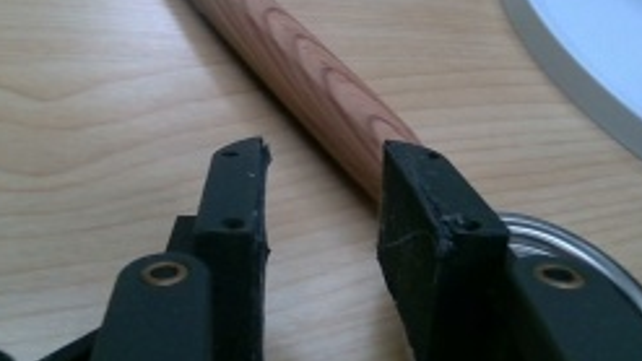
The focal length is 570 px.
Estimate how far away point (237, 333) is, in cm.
8.1
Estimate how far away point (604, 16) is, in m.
0.248
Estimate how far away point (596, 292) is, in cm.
6.8
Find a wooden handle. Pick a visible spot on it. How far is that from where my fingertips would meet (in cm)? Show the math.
Where the fingertips would meet: pixel (316, 216), depth ~ 11.4 cm
Wooden handle: pixel (289, 63), depth ~ 15.9 cm
Forward = object depth - fingertip depth = 15.9 - 11.4 = 4.5 cm
Right of the fingertips ~ -0.4 cm
Down from the fingertips ~ -4.0 cm
Distance = sqrt(forward**2 + right**2 + down**2) = sqrt(4.5**2 + (-0.4)**2 + (-4.0)**2) = 6.0 cm
